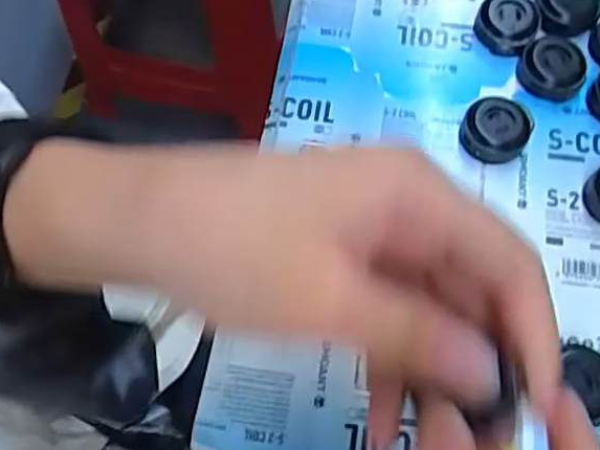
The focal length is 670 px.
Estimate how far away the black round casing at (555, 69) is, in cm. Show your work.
Endpoints: (515, 69), (586, 69)
Actual size: about 3.3 cm
Apparent size = 586 - 515 = 71 px
Distance from the camera = focal length * actual size / apparent size = 670 * 3.3 / 71 = 31.1 cm
